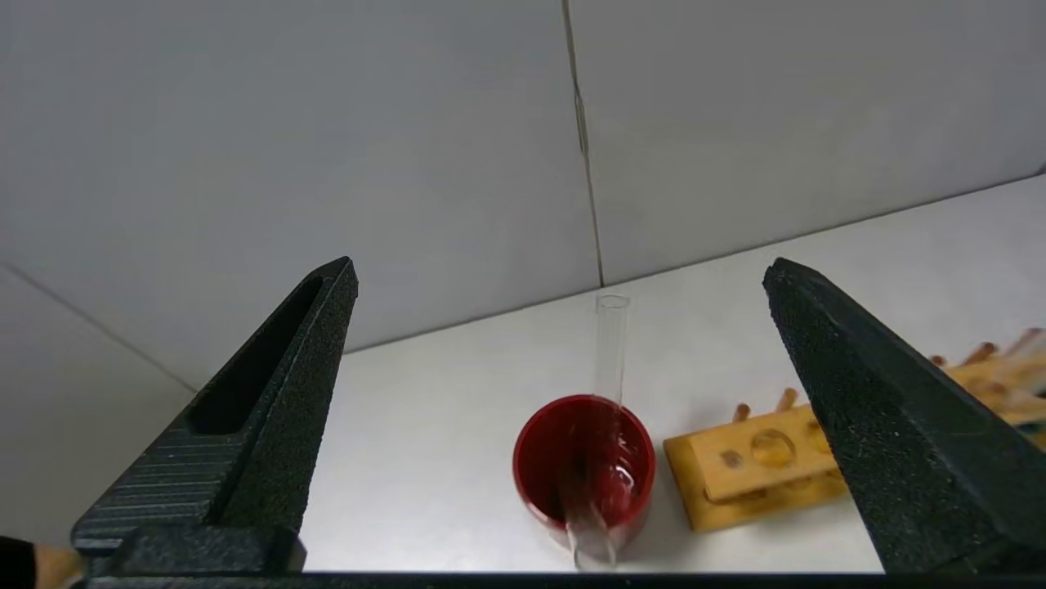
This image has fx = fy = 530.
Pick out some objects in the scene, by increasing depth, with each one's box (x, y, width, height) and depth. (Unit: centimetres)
wooden test tube rack: [664, 329, 382, 203], 28.5 cm
red cup: [512, 395, 144, 156], 35.3 cm
clear test tube: [593, 294, 37, 113], 47.0 cm

